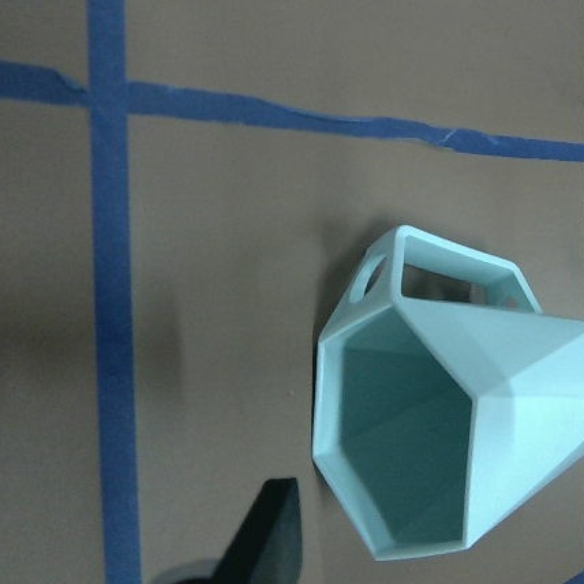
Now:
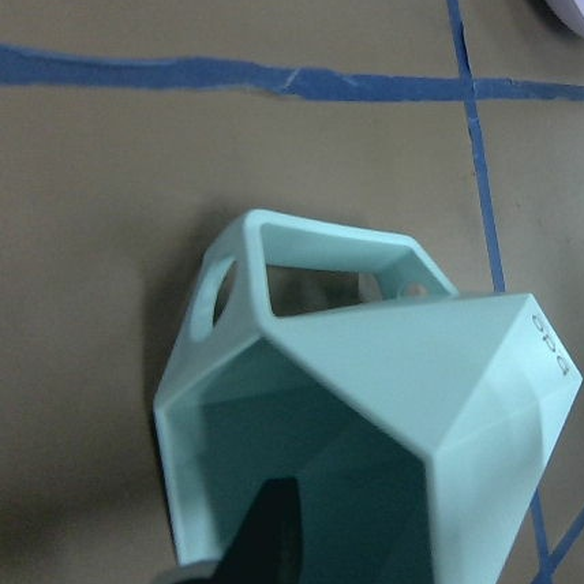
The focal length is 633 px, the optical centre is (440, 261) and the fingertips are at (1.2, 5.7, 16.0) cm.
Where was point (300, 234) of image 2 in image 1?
[433, 247]
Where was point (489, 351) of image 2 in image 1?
[546, 351]
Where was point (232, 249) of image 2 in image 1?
[385, 249]
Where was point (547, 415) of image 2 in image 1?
out of view
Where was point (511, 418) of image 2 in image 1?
[548, 400]
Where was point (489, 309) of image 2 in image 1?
[558, 326]
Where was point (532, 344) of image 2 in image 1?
out of view
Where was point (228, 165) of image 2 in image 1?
[394, 192]
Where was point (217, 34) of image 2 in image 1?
[403, 102]
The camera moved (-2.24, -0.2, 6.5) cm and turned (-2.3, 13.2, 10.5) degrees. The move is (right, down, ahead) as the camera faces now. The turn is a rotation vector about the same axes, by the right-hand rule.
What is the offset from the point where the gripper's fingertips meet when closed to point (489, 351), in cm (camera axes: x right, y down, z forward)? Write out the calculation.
Same point in image 1: (546, 351)
Lens distortion: small
With the camera's turn undone = (546, 351) rotated by (2.3, -13.2, -10.5) degrees = (412, 317)
Disparity in x = 412 - 489 = -77 px
Pixels from centre = 412 - 440 = -28 px
Depth = (focal length · move right - pixels from centre · move ahead) / disparity = (633 · (-2.24) - (-28) · 6.5) / (-77) = (-1417.92 - (-182)) / (-77) = -1235.92 / (-77) = 16.1 cm
Right of the camera = (x - centre x) · depth / focal length = (489 - 440) · 16.1 / 633 = 1.2 cm
Down from the camera = (y - centre y) · depth / focal length = (351 - 261) · 16.1 / 633 = 2.3 cm
Offset = (right, down, depth) - fingertips = (1.2, 2.3, 16.1) - (1.2, 5.7, 16.0) = (0.0, -3.4, 0.1) cm
Would closing now pinch that exact spot? no
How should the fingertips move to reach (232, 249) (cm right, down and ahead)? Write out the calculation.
Same point in image 1: (385, 249)
Lens distortion: small
With the camera's turn undone = (385, 249) rotated by (2.3, -13.2, -10.5) degrees = (229, 247)
Disparity in x = 229 - 232 = -3 px, too small to triangulate
Depth ≈ 15.4 cm
Right of the camera = (x - centre x) · depth / focal length = (232 - 440) · 15.4 / 633 = -5.1 cm
Down from the camera = (y - centre y) · depth / focal length = (249 - 261) · 15.4 / 633 = -0.3 cm
Offset = (right, down, depth) - fingertips = (-5.1, -0.3, 15.4) - (1.2, 5.7, 16.0) = (-6.3, -6.0, -0.6) cm
Would closing now pinch that exact spot? no
